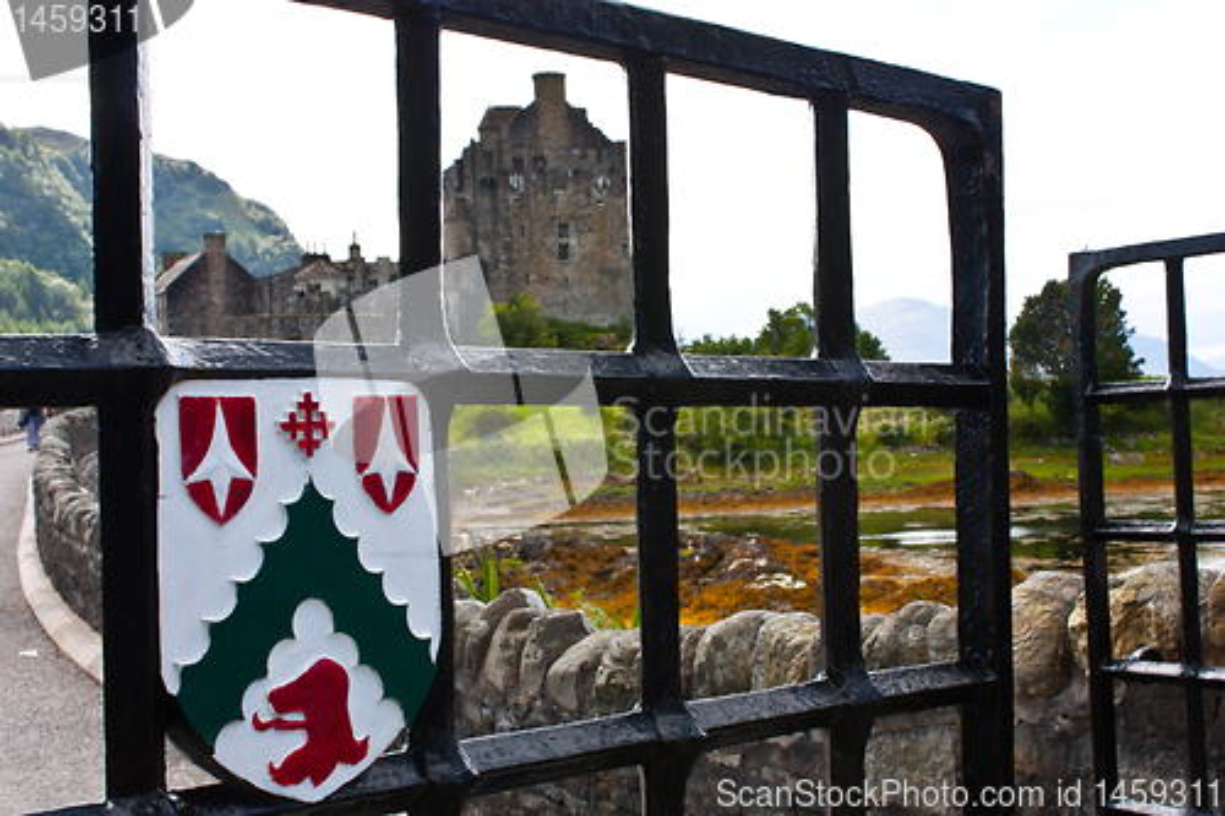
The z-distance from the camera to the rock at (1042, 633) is 4.12 metres.
